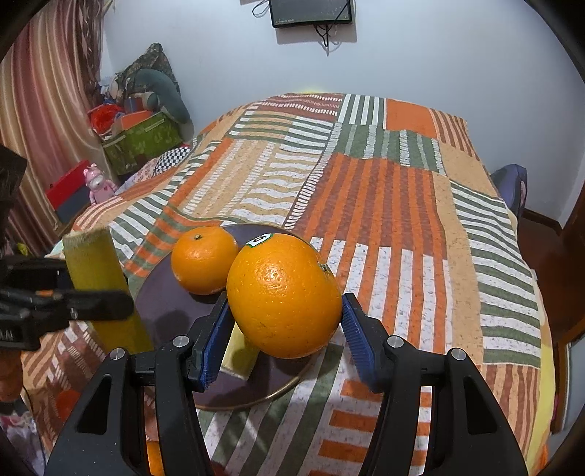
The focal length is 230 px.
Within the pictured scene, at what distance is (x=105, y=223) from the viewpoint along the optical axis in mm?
300

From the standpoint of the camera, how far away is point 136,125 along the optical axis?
103.3cm

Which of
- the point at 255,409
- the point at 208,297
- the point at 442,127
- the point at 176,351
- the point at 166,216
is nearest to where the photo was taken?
the point at 176,351

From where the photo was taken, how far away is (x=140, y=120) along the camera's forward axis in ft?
3.466

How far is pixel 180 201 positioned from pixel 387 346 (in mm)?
329

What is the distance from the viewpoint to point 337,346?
0.153m

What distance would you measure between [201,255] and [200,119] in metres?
1.522

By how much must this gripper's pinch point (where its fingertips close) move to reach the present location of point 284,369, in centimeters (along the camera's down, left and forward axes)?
(5.0, 0.2, 0.9)

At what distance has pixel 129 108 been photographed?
1003 millimetres

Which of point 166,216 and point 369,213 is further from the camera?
point 166,216

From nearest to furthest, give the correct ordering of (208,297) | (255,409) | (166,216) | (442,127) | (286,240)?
1. (286,240)
2. (255,409)
3. (208,297)
4. (166,216)
5. (442,127)

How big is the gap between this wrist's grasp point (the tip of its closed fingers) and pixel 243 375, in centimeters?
6.0

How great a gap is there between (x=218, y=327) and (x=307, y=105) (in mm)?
496

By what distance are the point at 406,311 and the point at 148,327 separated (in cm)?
23.1

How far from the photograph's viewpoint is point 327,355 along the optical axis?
0.149 m

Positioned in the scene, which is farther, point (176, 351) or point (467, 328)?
point (467, 328)

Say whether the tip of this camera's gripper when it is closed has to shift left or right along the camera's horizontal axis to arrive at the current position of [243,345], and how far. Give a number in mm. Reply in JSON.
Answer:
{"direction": "left", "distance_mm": 30}

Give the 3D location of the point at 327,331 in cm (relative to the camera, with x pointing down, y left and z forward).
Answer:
(3.8, -1.8, 9.1)

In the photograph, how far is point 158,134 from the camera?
1.208m

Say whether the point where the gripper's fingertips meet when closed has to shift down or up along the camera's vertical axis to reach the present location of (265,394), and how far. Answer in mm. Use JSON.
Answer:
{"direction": "down", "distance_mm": 63}

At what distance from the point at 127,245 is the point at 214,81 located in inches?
51.36

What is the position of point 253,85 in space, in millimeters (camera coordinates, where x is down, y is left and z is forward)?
(-909, 189, 1068)

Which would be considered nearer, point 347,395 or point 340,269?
point 347,395

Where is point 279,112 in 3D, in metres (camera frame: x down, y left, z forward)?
(-0.277, 0.013, 0.425)

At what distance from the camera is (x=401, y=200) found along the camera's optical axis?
0.264m

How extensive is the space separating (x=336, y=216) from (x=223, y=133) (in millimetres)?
308

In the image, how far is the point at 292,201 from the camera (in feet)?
0.937
